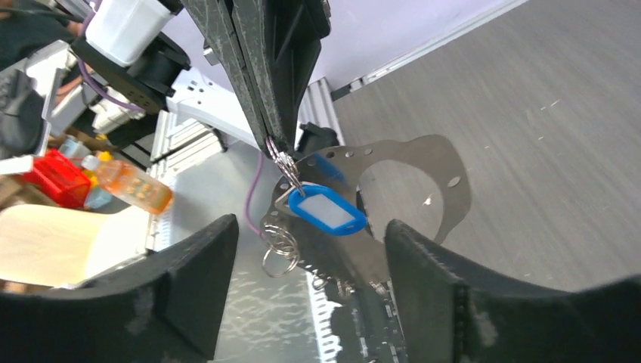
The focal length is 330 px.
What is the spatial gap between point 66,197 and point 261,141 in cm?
310.2

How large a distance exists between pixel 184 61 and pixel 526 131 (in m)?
0.519

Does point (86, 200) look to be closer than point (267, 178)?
No

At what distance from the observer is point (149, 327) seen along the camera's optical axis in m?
0.073

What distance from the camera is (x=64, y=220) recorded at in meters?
1.527

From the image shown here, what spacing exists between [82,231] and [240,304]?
1.386m

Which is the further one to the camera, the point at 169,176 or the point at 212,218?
the point at 169,176

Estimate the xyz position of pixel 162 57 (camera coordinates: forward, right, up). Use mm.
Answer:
(446, -212, 177)

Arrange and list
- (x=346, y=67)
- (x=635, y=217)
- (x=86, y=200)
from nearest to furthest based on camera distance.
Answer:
(x=635, y=217) → (x=346, y=67) → (x=86, y=200)

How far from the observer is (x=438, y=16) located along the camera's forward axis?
70.2 cm

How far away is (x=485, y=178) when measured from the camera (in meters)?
0.491

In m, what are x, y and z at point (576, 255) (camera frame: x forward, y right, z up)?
(0.394, 0.317, -0.086)

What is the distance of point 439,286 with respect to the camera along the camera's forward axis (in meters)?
0.086

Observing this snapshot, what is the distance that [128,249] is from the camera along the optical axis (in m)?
0.829

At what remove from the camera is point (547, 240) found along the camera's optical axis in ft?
1.365

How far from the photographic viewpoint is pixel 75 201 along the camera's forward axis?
262.3 centimetres

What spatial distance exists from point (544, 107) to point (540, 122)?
2.9 cm
